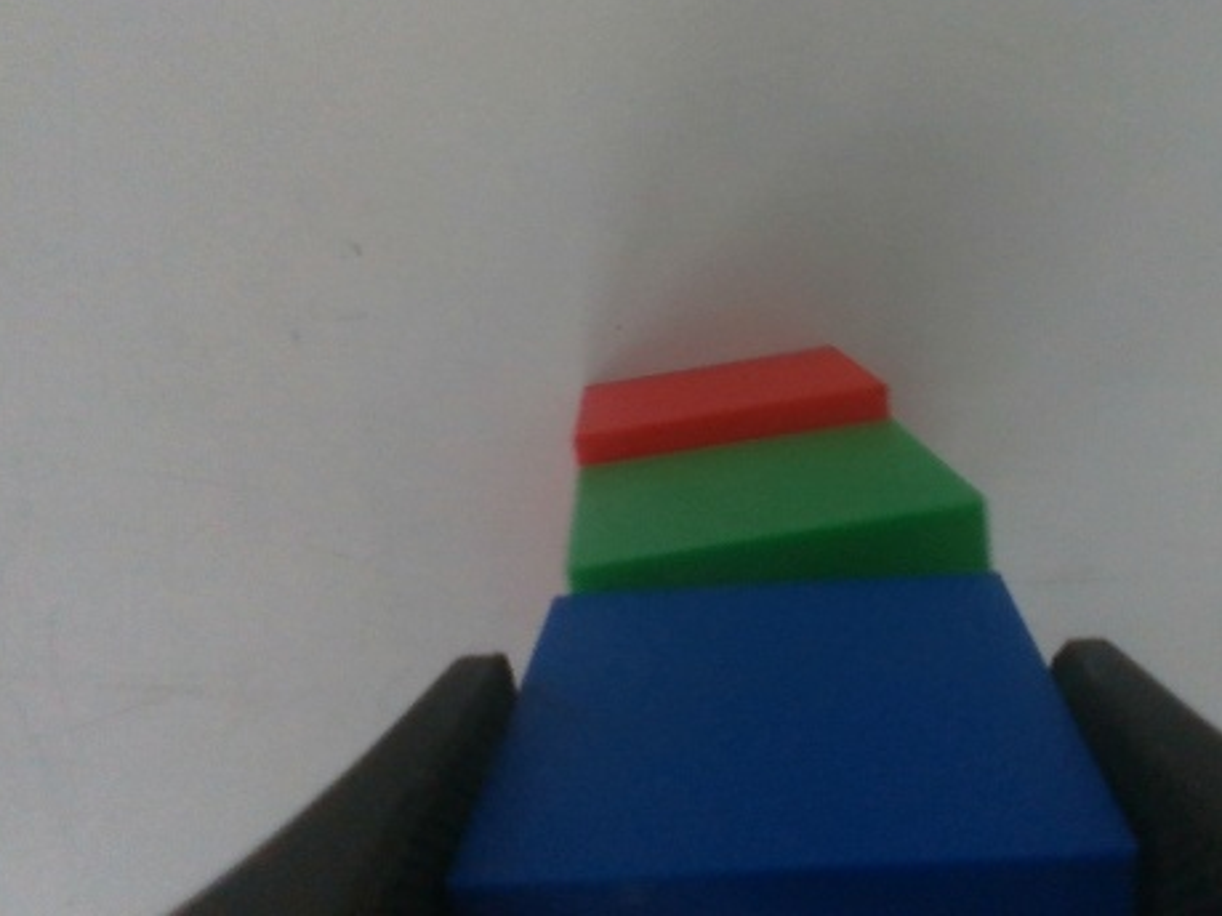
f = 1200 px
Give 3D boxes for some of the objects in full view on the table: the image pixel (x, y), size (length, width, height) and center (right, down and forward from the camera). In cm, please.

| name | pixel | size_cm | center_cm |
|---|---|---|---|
| red block | [776, 395] | [5.6, 1.2, 3.0] | [2.1, -1.1, 22.1] |

